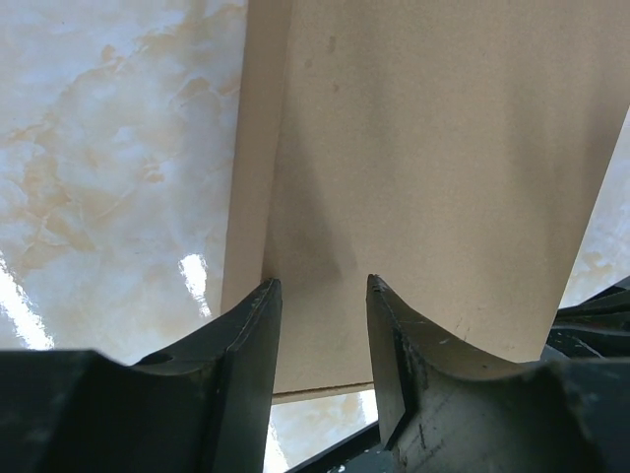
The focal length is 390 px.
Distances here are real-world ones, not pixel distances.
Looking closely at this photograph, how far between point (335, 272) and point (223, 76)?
4.12 inches

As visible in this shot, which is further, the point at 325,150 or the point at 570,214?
the point at 570,214

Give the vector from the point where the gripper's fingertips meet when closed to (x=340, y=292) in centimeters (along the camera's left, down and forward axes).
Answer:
(-0.8, 0.5, 1.8)

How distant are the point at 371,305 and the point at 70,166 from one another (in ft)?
0.461

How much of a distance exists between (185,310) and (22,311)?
71 millimetres

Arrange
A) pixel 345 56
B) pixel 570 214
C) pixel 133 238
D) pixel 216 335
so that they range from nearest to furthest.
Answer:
pixel 216 335 < pixel 345 56 < pixel 133 238 < pixel 570 214

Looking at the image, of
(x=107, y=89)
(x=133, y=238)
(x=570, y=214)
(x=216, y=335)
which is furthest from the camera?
(x=570, y=214)

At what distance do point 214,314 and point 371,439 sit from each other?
0.169 metres

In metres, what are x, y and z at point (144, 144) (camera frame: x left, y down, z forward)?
(0.080, -0.042, 0.173)

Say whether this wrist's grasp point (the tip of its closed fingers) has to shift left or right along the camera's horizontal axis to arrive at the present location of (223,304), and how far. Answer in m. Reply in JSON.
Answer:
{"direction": "left", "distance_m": 0.052}

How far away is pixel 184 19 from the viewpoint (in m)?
0.166

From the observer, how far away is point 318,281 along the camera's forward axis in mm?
162

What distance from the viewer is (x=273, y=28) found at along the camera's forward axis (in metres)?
0.146

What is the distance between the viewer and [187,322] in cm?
20.5

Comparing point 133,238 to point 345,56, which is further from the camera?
point 133,238

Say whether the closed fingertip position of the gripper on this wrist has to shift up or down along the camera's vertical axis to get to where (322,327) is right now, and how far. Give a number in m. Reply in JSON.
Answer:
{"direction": "down", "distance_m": 0.020}

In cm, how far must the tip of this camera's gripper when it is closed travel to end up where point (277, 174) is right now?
4.6

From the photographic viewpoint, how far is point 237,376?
2.97 inches

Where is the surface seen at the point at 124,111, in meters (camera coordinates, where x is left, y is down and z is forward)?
(0.085, -0.055, 0.167)

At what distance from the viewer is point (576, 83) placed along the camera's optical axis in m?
0.191

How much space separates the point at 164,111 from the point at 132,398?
158mm

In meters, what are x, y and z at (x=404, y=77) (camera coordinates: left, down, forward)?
(-0.033, -0.063, 0.152)

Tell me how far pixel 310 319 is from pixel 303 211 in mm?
48

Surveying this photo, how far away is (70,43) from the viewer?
15.2cm

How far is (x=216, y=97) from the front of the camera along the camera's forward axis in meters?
0.180

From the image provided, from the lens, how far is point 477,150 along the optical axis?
17.5cm

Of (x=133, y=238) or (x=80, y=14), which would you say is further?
(x=133, y=238)
